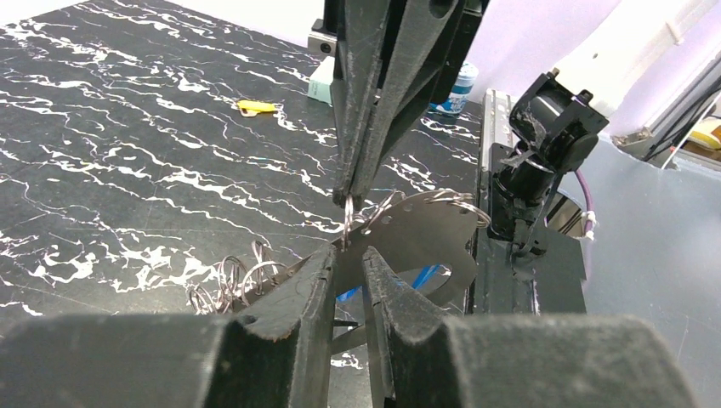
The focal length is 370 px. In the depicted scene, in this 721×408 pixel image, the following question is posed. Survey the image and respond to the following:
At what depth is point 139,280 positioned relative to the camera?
0.30 meters

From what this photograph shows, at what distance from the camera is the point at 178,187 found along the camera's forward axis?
14.81 inches

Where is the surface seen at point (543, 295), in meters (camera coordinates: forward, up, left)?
(0.375, -0.090, -0.195)

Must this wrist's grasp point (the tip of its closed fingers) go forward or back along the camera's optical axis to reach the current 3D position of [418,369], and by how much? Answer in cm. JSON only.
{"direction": "back", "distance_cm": 10.6}

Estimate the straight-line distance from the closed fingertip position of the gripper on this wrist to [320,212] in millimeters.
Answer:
246

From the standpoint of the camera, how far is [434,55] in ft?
0.54

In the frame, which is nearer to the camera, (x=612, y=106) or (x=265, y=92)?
(x=612, y=106)

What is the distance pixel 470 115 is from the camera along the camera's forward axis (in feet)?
2.04

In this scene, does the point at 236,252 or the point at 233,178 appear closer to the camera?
the point at 236,252

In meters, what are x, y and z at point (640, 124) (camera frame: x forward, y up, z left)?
(0.657, 0.151, -0.519)

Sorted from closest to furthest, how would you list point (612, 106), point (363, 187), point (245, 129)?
point (363, 187) < point (612, 106) < point (245, 129)

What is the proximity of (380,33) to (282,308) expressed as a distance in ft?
0.34

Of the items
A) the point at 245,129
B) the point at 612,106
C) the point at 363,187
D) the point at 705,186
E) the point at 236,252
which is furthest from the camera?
the point at 705,186

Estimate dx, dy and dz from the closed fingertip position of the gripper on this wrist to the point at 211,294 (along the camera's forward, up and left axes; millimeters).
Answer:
(154, -54, 115)

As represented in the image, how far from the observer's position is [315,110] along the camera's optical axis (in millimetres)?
530

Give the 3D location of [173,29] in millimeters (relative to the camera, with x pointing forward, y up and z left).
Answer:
(616, 302, 306)

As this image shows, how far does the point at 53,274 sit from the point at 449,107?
54.2 cm

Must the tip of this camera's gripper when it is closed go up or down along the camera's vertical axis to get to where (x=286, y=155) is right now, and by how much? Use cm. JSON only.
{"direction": "up", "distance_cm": 8.2}

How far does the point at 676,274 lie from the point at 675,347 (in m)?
0.12

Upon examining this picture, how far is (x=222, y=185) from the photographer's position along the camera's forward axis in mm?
390

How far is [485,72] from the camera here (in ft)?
2.21

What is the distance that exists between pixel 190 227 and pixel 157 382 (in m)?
0.34

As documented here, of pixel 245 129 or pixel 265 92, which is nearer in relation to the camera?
pixel 245 129

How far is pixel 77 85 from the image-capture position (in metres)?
0.46

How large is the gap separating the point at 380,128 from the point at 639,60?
0.35 m

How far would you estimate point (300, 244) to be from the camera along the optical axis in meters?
0.36

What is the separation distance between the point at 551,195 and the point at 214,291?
0.37 meters
